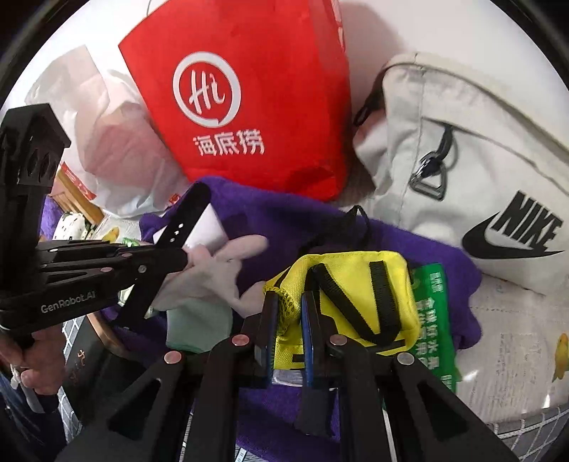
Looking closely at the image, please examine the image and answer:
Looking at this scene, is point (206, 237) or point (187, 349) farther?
point (206, 237)

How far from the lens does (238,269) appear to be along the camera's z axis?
0.173m

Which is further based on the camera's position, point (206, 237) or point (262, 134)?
point (206, 237)

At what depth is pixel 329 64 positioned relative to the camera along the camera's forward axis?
0.436 ft

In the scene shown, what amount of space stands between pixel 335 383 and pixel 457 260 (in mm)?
155

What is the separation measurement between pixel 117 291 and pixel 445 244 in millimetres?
241

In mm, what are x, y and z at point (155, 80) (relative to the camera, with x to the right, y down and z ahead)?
(-149, -179, 158)

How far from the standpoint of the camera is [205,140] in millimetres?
217

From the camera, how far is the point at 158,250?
0.133 meters

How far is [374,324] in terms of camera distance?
0.403 feet

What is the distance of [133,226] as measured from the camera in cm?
31.8

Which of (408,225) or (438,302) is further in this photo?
(408,225)

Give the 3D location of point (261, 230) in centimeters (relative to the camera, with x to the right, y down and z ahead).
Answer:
(-3.1, -1.3, 24.3)

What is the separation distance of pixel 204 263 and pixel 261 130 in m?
0.130

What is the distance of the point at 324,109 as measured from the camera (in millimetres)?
154

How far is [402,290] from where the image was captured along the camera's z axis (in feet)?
0.410

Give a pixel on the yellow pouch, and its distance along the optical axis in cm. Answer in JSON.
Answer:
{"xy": [355, 295], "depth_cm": 13.4}

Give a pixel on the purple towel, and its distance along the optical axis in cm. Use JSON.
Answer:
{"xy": [284, 220], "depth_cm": 23.3}
